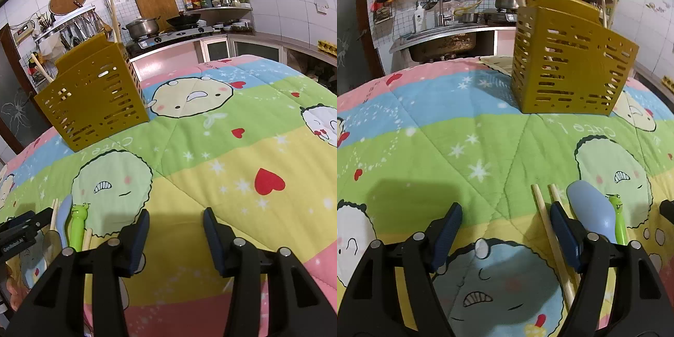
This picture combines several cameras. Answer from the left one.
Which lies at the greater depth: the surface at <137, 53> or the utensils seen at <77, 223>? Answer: The surface at <137, 53> is more distant.
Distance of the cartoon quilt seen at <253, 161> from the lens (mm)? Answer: It's 129 mm away.
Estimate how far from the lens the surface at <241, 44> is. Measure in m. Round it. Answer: 0.94 m from the camera.
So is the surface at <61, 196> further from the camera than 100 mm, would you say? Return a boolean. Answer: True
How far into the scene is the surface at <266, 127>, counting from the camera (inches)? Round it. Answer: Approximately 6 in.
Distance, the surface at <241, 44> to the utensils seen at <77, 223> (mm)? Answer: approx 1540 mm
